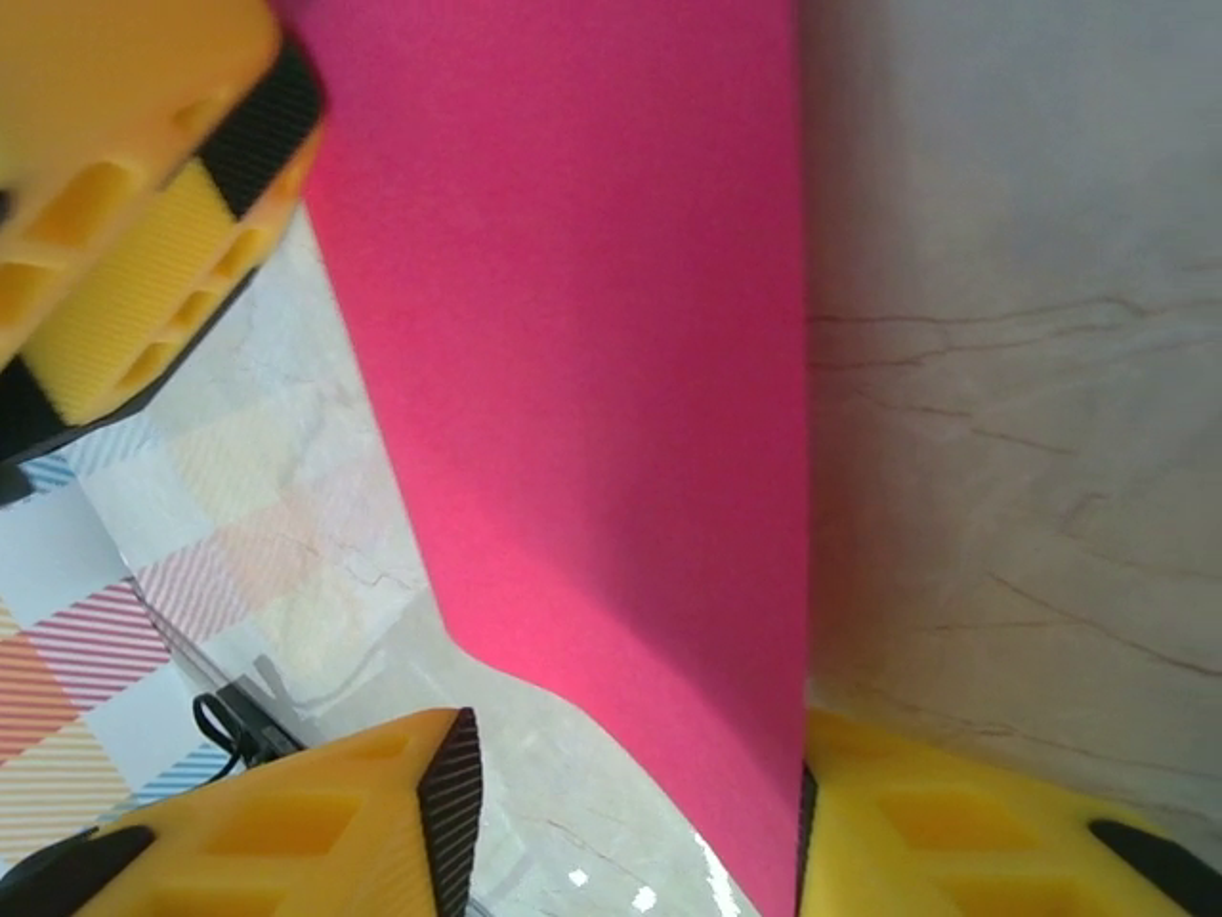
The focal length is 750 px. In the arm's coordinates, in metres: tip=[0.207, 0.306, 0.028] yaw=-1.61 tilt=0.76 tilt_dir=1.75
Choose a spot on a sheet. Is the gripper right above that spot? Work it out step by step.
Sheet: pixel (592, 344)
Spot straight below the gripper: (690, 670)
Gap right in the picture ≈ -0.019 m
Gap up in the picture ≈ 0.042 m
Picture right, in the arm's axes = (cos(yaw), sin(yaw)) = (cos(-1.61), sin(-1.61)) = (-0.039, -0.999)
Picture up, in the arm's axes = (-sin(yaw), cos(yaw)) = (0.999, -0.039)
Move = gap right * picture right + gap up * picture up = -0.019 * (-0.039, -0.999) + 0.042 * (0.999, -0.039) = (0.043, 0.017) m
New position = tip + move = (0.207, 0.306) + (0.043, 0.017) = (0.250, 0.323) m
Length of the move = sqrt(0.043^2 + 0.017^2) = 0.046 m
Lined up (within 0.02 m)? 0.046 >= 0.02, so no
